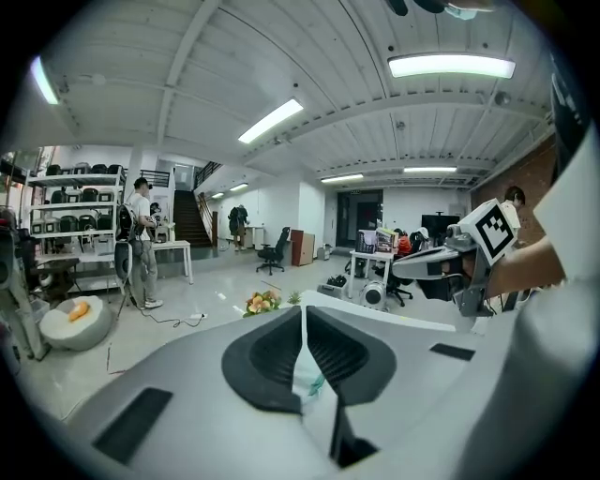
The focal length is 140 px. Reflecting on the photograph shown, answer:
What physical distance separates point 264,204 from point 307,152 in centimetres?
222.1

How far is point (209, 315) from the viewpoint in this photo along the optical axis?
1.447 metres

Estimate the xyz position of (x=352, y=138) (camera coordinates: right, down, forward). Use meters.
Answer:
(0.994, -1.942, 2.292)

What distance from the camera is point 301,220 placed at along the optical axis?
3899 mm

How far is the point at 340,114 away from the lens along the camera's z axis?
1.621 meters

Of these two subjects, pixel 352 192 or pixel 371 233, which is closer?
pixel 371 233

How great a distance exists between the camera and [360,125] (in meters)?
1.887

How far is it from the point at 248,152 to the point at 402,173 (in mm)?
4120

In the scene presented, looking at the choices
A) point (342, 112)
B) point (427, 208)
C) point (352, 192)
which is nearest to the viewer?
point (342, 112)

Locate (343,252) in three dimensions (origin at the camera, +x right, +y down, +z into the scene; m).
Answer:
(1.602, 0.508, 5.196)

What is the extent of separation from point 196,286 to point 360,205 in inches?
204.35

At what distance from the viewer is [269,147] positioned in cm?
258.7

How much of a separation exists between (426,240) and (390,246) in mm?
1360

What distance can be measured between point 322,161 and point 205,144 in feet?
9.362

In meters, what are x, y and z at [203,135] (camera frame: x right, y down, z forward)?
(-1.898, -2.033, 2.073)

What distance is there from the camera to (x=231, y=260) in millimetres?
3336

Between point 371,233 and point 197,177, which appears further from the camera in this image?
point 197,177

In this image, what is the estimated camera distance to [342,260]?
4.583m

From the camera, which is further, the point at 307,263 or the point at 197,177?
the point at 197,177

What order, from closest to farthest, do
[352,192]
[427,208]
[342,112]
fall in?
1. [342,112]
2. [427,208]
3. [352,192]

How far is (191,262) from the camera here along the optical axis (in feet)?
8.647

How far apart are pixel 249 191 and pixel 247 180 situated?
1.395 ft

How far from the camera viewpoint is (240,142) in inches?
99.45
